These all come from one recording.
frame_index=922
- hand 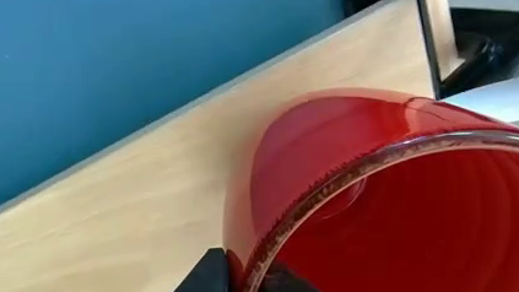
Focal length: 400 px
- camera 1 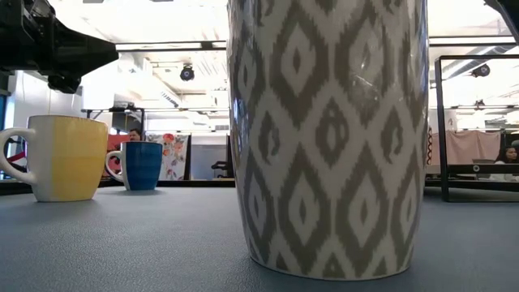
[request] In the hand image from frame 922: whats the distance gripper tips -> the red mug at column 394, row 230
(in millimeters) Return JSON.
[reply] {"answer_mm": 74}
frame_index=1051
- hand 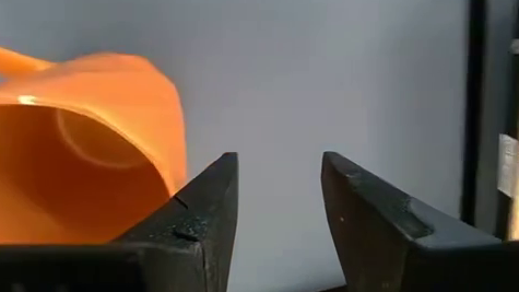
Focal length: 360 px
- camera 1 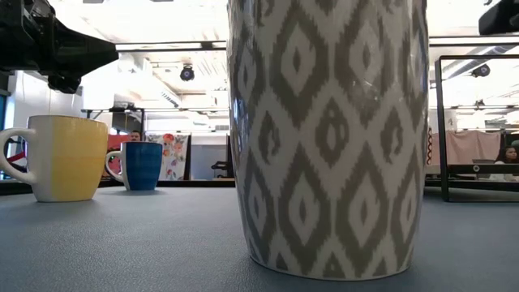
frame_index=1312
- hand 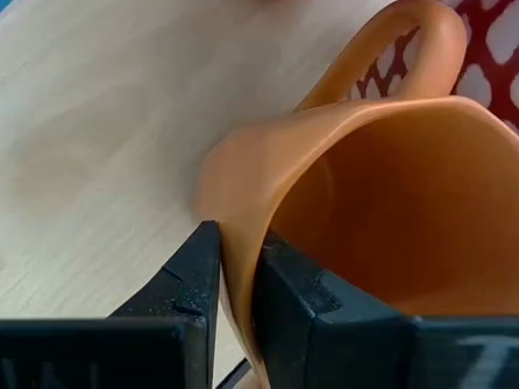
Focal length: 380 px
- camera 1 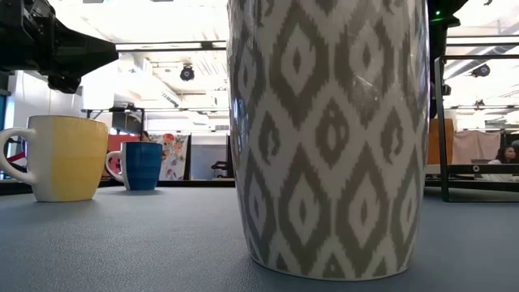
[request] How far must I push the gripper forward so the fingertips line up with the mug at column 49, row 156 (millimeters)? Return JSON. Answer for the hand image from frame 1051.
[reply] {"answer_mm": 59}
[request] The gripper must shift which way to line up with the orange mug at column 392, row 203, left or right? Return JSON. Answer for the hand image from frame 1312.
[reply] {"answer": "right"}
